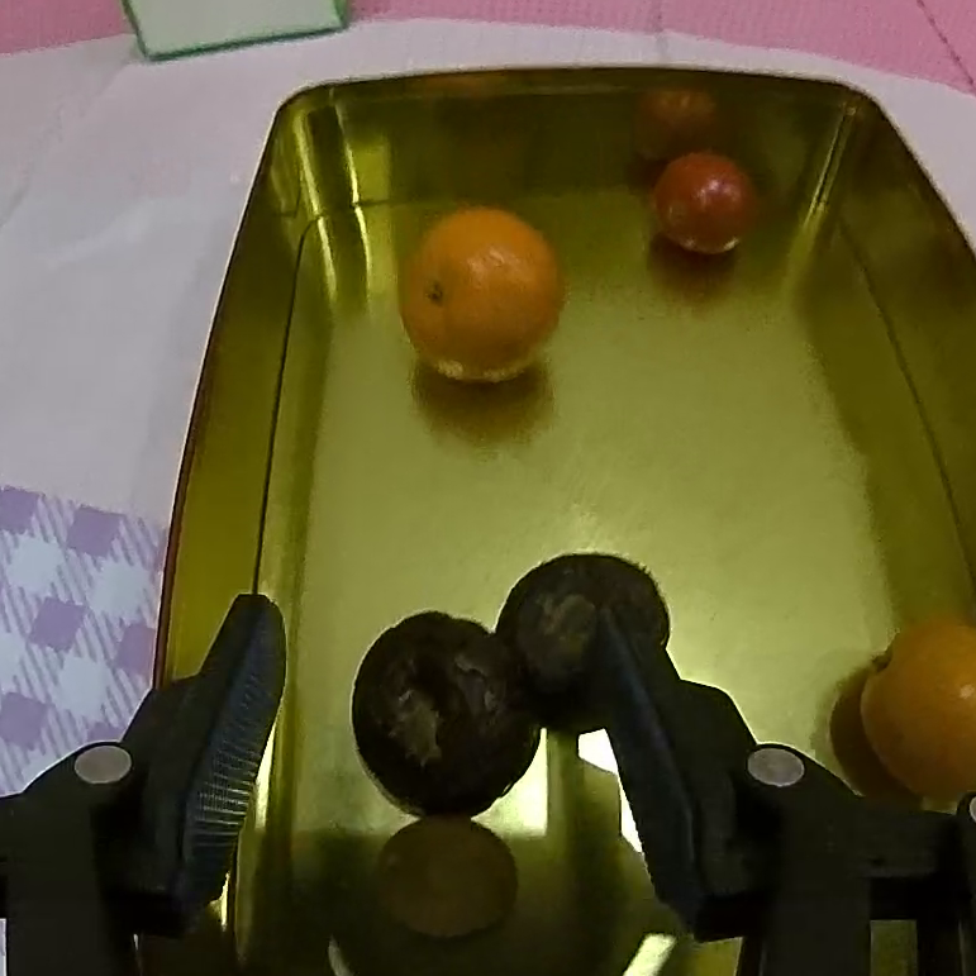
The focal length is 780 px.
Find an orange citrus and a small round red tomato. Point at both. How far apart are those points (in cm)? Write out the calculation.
Orange citrus: at (482, 282), depth ~ 17.9 cm
Small round red tomato: at (708, 203), depth ~ 20.4 cm
Offset across the image ~ 7.1 cm
Depth offset = 20.4 - 17.9 = 2.5 cm
Distance = sqrt(offset across the image**2 + depth offset**2) = sqrt(7.1**2 + 2.5**2) = 7.5 cm
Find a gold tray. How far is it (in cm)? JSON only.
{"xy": [813, 431], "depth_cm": 18.4}
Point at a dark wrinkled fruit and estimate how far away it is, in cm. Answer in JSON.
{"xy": [447, 734], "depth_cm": 12.7}
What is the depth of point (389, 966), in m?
0.12
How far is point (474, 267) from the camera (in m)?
0.18
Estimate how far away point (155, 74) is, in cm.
31.0
